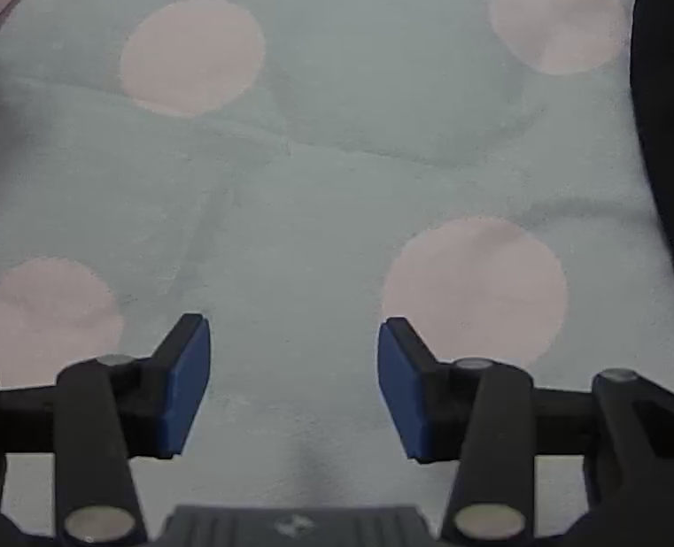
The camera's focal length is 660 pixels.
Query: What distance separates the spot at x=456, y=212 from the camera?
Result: 27.6 centimeters.
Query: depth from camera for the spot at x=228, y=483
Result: 25.3 centimeters.
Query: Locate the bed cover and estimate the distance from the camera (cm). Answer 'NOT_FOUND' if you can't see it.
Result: x=308, y=127, 29.5 centimeters
